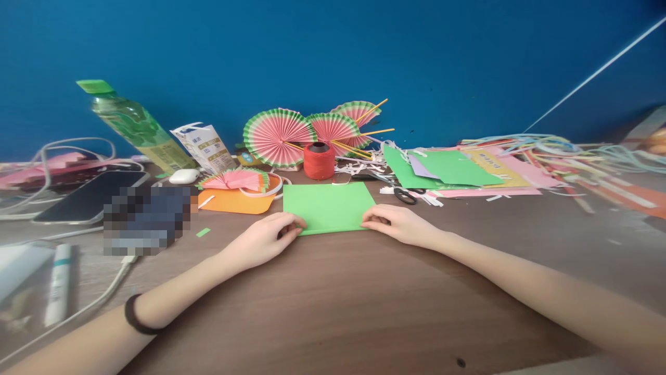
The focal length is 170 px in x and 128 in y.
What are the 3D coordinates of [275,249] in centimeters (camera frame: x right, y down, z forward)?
(-6.7, 10.4, 21.6)

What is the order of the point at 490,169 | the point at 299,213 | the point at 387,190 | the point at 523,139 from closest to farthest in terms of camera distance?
the point at 299,213 < the point at 387,190 < the point at 490,169 < the point at 523,139

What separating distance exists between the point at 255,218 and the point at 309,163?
0.170 metres

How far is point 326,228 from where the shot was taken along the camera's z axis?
0.889 ft

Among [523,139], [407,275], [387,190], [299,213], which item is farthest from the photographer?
[523,139]

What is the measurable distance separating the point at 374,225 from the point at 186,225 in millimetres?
323

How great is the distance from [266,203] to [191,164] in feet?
0.800

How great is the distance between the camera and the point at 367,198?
13.03 inches

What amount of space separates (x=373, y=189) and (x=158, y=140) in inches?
17.21

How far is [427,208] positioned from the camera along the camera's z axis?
1.041 ft

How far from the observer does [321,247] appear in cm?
24.8

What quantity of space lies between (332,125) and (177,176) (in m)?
0.352

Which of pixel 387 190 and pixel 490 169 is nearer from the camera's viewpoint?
pixel 387 190

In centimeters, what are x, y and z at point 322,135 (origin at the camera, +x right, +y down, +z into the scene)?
(-1.0, -15.3, 35.7)

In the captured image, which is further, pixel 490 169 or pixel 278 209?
pixel 490 169

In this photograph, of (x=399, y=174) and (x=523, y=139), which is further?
(x=523, y=139)

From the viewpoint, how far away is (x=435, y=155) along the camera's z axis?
1.462ft

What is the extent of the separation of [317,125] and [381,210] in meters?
0.254

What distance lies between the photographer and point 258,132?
1.062 feet

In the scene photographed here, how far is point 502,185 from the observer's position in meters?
0.362

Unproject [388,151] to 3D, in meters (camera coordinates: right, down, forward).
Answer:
(0.157, -0.127, 0.425)

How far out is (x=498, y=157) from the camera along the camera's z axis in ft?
1.432

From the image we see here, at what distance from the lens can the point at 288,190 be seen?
0.338 m
